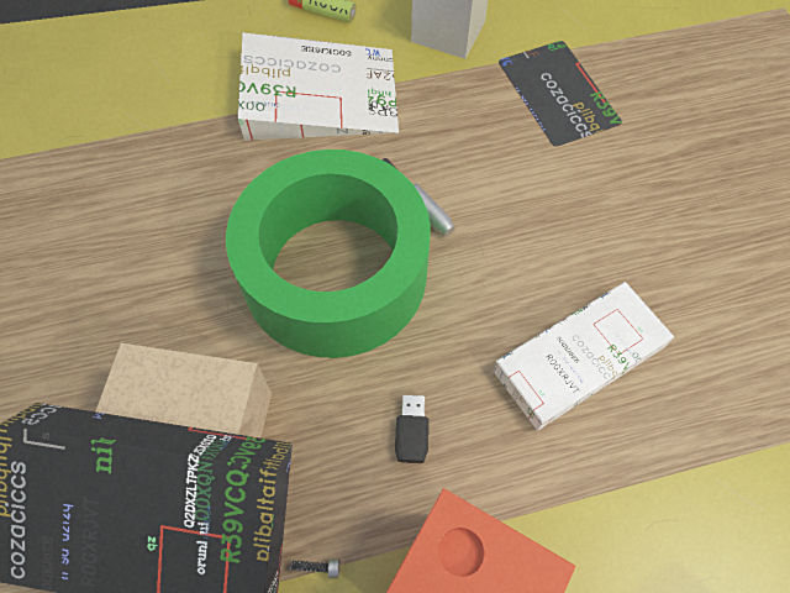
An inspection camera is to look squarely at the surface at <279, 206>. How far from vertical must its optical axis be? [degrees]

90 degrees

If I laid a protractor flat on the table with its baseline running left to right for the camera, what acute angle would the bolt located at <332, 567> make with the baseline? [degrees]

4 degrees

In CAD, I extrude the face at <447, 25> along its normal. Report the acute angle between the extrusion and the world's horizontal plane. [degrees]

0 degrees

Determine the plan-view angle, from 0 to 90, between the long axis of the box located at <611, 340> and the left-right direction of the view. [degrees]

32 degrees

